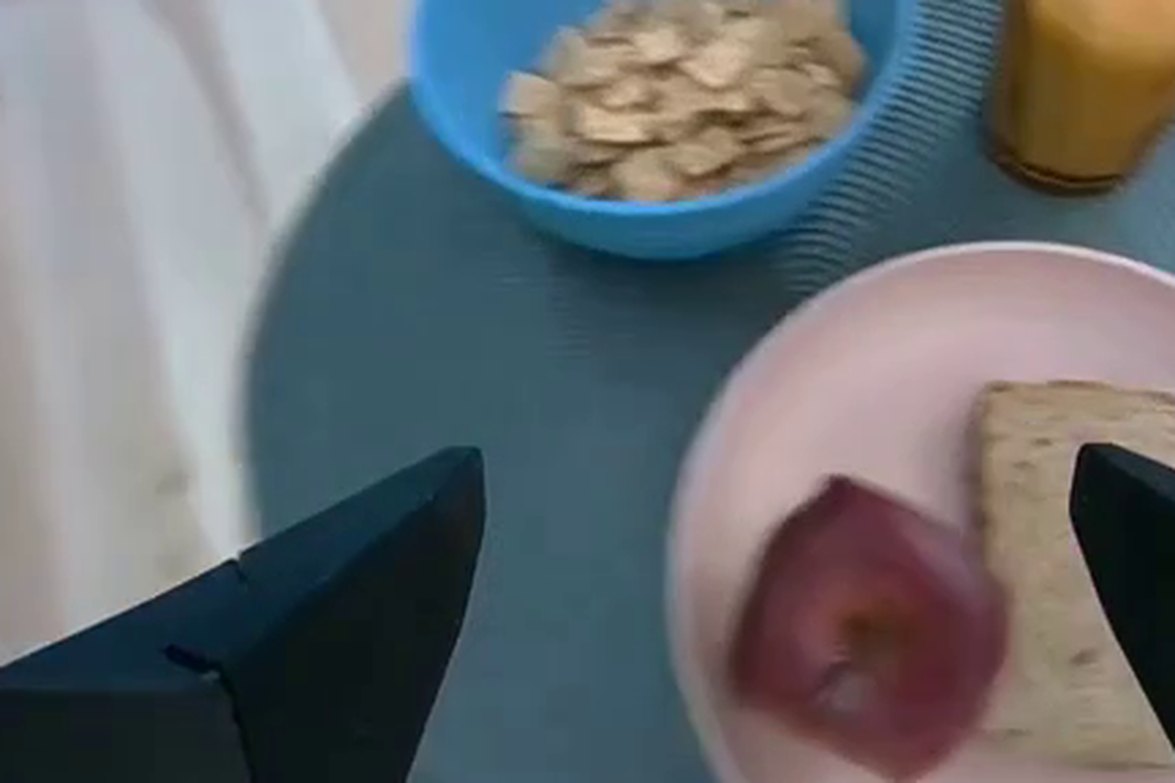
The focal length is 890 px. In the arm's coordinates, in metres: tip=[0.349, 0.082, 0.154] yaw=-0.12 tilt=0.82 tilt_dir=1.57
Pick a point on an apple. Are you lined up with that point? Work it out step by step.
Apple: pixel (869, 634)
Where the gripper would land if it went straight down: (822, 606)
Gap right in the image: about 0.009 m
Gap up in the image: about -0.005 m
Image right, in the arm's axes = (cos(yaw), sin(yaw)) = (cos(-0.12), sin(-0.12)) = (0.993, -0.120)
Image up, in the arm's axes = (-sin(yaw), cos(yaw)) = (0.120, 0.993)
Move = gap right * image right + gap up * image up = 0.009 * (0.993, -0.120) + (-0.005) * (0.120, 0.993) = (0.008, -0.006) m
Target = tip + move = (0.349, 0.082) + (0.008, -0.006) = (0.357, 0.076) m
Length of the move = sqrt(0.008^2 + (-0.006)^2) = 0.010 m
Lined up (within 0.02 m)? 0.010 < 0.02, so yes
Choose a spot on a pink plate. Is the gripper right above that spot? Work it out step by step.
Pink plate: pixel (844, 401)
Where the gripper would land if it went straight down: (822, 606)
Gap right in the image: about 0.007 m
Gap up in the image: about 0.072 m
Image right, in the arm's axes = (cos(yaw), sin(yaw)) = (cos(-0.12), sin(-0.12)) = (0.993, -0.120)
Image up, in the arm's axes = (-sin(yaw), cos(yaw)) = (0.120, 0.993)
Move = gap right * image right + gap up * image up = 0.007 * (0.993, -0.120) + 0.072 * (0.120, 0.993) = (0.016, 0.071) m
Target = tip + move = (0.349, 0.082) + (0.016, 0.071) = (0.365, 0.153) m
Length of the move = sqrt(0.016^2 + 0.071^2) = 0.073 m
Lined up (within 0.02 m)? 0.073 >= 0.02, so no
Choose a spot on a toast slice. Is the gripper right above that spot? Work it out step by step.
Toast slice: pixel (1067, 700)
Where the gripper would land if it went straight down: (822, 606)
Gap right in the image: about 0.060 m
Gap up in the image: about -0.014 m
Image right, in the arm's axes = (cos(yaw), sin(yaw)) = (cos(-0.12), sin(-0.12)) = (0.993, -0.120)
Image up, in the arm's axes = (-sin(yaw), cos(yaw)) = (0.120, 0.993)
Move = gap right * image right + gap up * image up = 0.060 * (0.993, -0.120) + (-0.014) * (0.120, 0.993) = (0.058, -0.021) m
Target = tip + move = (0.349, 0.082) + (0.058, -0.021) = (0.407, 0.061) m
Length of the move = sqrt(0.058^2 + (-0.021)^2) = 0.062 m
Lined up (within 0.02 m)? 0.062 >= 0.02, so no
